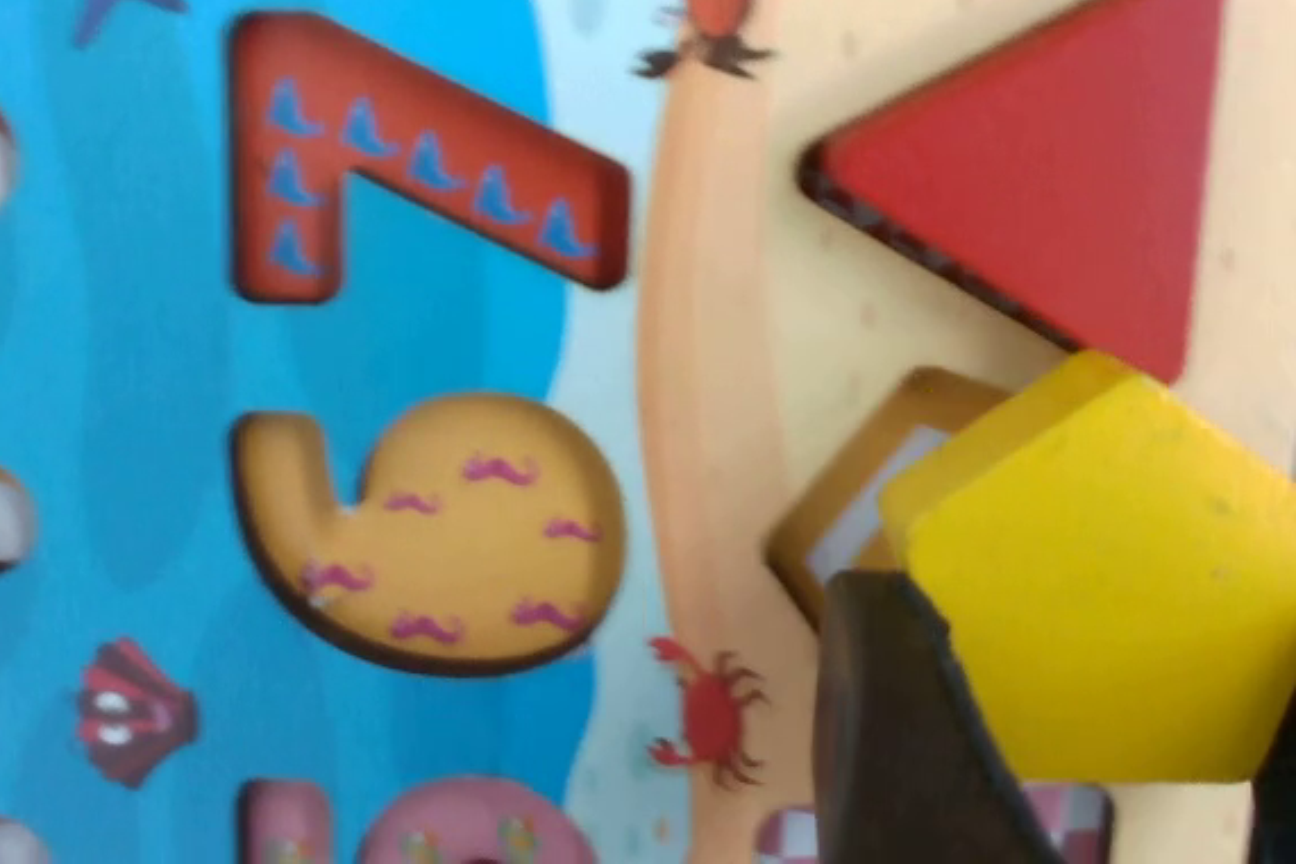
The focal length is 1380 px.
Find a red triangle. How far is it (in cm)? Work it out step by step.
Pixel: (1067, 184)
Opposite edges: (833, 133), (1205, 174)
Apparent span = sqrt((1205 - 833)^2 + (174 - 133)^2) = 374 px
Physical span: about 3.2 cm
Distance = focal length * physical span / apparent span = 1380 * 3.2 / 374 = 11.8 cm
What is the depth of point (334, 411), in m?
0.134
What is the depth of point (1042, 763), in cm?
11.4
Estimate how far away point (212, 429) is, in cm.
13.5
